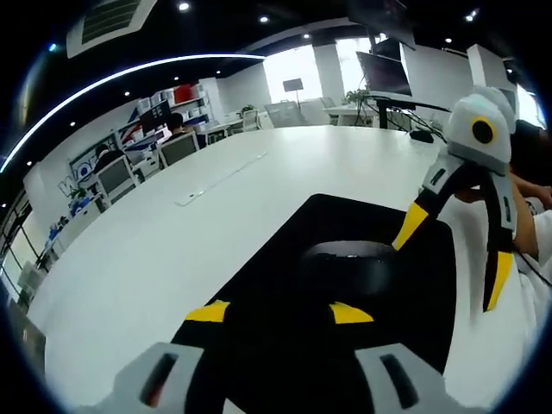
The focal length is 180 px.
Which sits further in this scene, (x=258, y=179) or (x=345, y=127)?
(x=345, y=127)

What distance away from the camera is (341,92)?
11.980 ft

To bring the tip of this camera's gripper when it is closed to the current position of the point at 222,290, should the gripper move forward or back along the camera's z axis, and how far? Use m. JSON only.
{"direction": "forward", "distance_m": 0.033}

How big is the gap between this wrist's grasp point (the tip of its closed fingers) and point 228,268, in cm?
7.4

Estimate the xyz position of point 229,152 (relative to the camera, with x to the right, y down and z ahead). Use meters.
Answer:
(-0.187, -0.252, 0.637)

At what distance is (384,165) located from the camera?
312mm

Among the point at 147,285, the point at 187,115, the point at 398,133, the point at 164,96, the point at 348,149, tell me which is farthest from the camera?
the point at 187,115

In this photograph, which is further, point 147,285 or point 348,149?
point 348,149

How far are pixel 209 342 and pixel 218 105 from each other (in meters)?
6.076

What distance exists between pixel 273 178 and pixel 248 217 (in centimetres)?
12.2

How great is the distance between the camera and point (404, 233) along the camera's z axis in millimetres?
127

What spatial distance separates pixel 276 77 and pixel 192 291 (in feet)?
19.033

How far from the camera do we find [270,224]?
8.92 inches

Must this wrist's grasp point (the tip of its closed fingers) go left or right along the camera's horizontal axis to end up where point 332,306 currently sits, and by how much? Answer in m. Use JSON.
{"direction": "right", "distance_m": 0.034}

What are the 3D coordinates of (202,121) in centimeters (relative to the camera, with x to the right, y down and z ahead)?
(-223.2, -283.2, 437.0)

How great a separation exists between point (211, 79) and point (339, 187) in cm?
616.1

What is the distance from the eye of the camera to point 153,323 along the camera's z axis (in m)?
0.129

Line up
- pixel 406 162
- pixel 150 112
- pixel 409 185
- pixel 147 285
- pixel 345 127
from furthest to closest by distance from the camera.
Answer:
1. pixel 150 112
2. pixel 345 127
3. pixel 406 162
4. pixel 409 185
5. pixel 147 285

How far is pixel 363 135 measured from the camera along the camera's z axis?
1.723 feet

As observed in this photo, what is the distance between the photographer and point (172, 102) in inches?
133.26

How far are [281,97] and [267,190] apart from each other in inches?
215.66

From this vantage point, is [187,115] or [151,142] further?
[187,115]

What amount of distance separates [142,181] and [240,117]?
8.439ft

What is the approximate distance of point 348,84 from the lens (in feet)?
11.170

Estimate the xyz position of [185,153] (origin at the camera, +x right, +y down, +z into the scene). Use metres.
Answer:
(-0.986, -0.686, 1.649)

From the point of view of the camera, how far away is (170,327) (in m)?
0.126

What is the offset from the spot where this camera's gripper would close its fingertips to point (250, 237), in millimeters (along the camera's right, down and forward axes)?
(-32, -28, 89)
